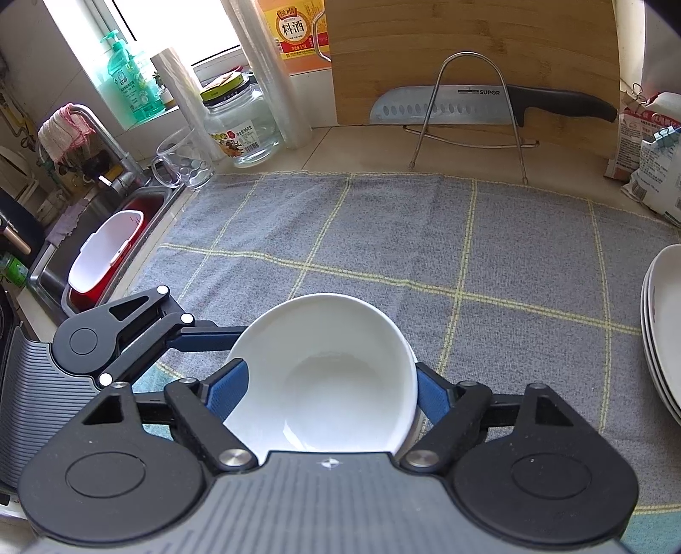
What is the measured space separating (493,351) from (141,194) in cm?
72.1

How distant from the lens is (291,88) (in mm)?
399

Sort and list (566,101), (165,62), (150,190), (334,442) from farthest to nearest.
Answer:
(150,190) > (165,62) > (566,101) > (334,442)

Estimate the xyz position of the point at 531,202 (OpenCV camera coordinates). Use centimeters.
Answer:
(22.2, -9.8, 28.7)

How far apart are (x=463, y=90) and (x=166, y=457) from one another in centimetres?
37.4

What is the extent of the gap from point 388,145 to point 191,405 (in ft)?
1.392

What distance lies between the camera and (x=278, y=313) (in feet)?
0.549

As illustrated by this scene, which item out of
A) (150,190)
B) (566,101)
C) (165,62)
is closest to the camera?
(566,101)

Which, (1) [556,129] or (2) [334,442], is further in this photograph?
(1) [556,129]

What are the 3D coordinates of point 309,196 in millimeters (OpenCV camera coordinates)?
(-24, -117, 378)

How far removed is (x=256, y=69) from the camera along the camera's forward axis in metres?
0.361

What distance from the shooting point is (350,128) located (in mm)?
465

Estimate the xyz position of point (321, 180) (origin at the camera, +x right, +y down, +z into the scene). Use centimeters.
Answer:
(-0.9, -14.3, 38.9)

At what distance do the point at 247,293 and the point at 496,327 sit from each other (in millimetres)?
243

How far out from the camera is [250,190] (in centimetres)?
43.5

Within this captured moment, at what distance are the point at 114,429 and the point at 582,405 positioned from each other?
0.905ft

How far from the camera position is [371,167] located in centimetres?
38.9

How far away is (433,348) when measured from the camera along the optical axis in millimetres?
241

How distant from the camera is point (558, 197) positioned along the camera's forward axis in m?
0.280

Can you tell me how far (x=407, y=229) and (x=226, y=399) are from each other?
254mm

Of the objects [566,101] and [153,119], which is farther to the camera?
[153,119]

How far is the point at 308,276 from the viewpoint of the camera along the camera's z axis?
0.317 metres
